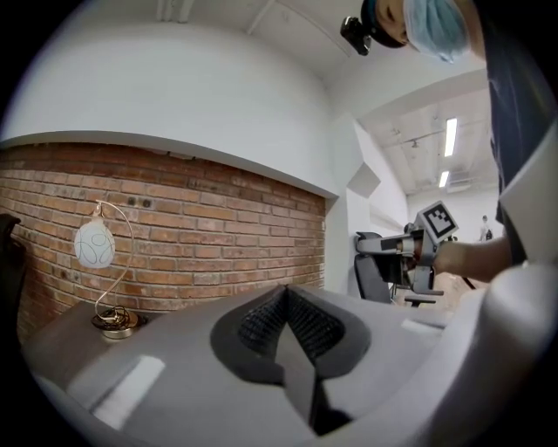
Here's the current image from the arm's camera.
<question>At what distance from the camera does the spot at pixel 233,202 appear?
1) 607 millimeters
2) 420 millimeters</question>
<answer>1)</answer>
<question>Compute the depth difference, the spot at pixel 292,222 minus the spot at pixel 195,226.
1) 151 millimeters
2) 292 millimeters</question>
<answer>2)</answer>
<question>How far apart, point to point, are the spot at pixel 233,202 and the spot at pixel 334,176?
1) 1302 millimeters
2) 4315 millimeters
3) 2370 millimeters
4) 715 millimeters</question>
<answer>4)</answer>
